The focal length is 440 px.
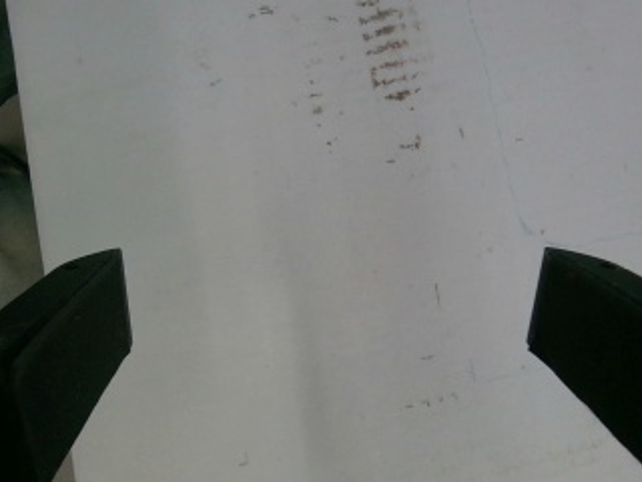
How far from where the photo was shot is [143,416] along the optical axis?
0.26m

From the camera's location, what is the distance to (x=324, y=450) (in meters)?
0.27

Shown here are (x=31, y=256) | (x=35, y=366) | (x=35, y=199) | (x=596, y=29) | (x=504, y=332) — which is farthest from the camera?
(x=31, y=256)

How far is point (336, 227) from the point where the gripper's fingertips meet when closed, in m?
0.17

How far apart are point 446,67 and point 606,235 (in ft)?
0.50

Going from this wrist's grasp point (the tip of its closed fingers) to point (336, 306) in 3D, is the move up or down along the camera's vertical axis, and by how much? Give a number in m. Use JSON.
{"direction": "down", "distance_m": 0.035}

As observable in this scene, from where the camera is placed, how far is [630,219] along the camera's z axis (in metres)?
0.30

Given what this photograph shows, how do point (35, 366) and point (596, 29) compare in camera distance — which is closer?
point (35, 366)

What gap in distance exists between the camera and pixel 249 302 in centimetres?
26.9

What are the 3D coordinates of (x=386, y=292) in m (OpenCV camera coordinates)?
(0.040, 0.032, 0.280)

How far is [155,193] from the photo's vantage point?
266 millimetres

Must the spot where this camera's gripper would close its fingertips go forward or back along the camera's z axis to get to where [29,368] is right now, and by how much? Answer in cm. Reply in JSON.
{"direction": "back", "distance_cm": 5.4}

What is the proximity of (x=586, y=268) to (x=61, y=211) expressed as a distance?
273 mm

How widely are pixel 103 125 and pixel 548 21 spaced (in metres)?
0.30

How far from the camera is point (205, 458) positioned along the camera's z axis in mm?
259

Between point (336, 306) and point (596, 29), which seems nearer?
point (336, 306)

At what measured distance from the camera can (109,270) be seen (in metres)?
0.08

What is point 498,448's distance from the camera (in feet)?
0.93

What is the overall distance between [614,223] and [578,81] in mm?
99

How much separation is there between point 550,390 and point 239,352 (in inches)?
7.85

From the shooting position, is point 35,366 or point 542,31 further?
point 542,31

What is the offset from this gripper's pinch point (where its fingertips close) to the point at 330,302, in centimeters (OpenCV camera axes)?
(0.5, 3.2, 16.3)

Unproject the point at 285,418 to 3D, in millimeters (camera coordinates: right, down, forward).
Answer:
(-22, 109, 267)

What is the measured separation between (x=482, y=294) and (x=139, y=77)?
26.0 cm

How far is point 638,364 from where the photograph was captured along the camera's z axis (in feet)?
0.24

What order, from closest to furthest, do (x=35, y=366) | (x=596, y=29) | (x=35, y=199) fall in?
(x=35, y=366) → (x=35, y=199) → (x=596, y=29)

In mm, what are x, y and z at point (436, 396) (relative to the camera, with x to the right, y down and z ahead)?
(72, 98, 279)
